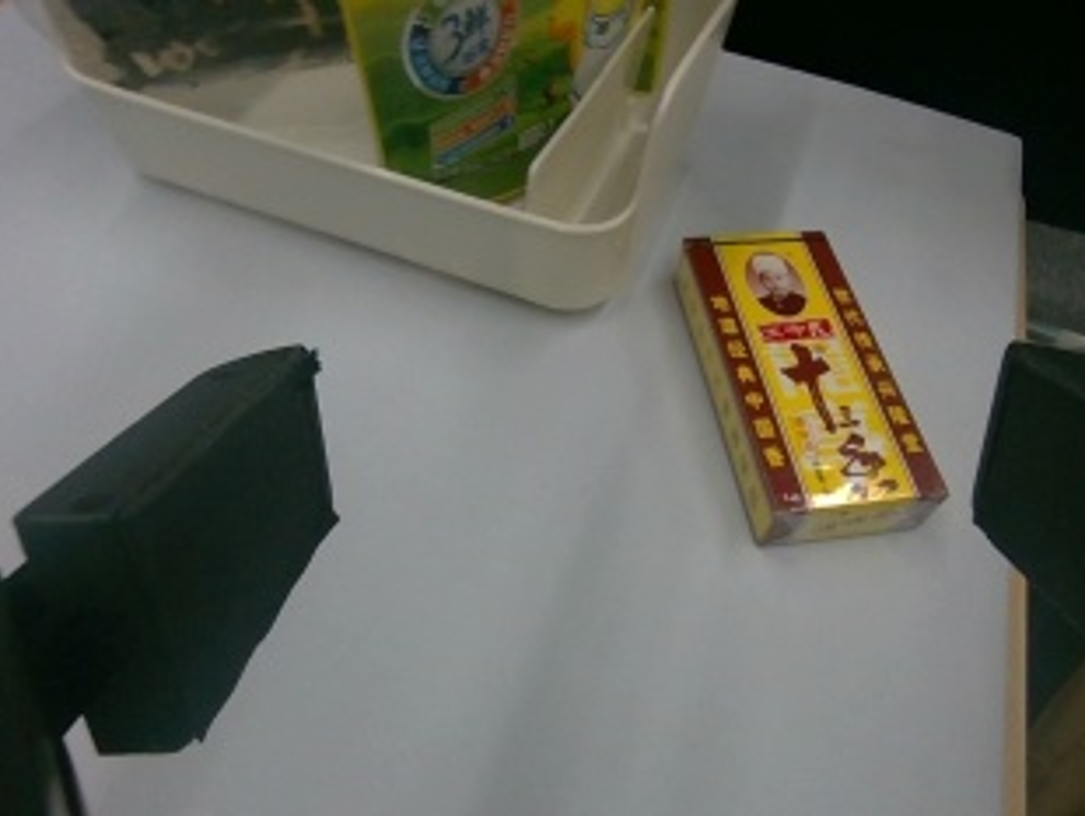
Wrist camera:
Measured from the camera, the box located at x=831, y=446 is 24.3 centimeters away.
The true width of the box located at x=831, y=446 is 6.3 centimeters.
